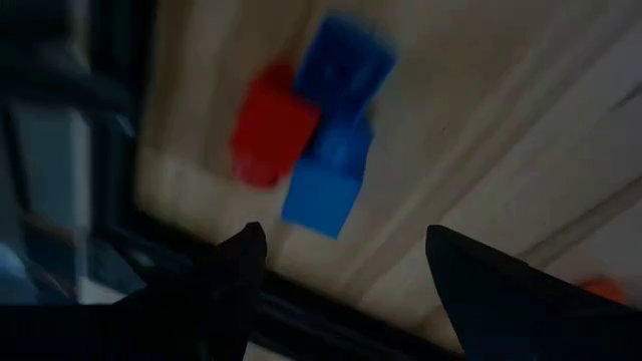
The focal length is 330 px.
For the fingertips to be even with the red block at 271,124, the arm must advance 0.038 meters.
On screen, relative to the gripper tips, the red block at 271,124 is higher.
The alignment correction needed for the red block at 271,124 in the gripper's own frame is 0.032 meters left and 0.032 meters up.
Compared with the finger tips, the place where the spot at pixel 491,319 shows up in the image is lower.
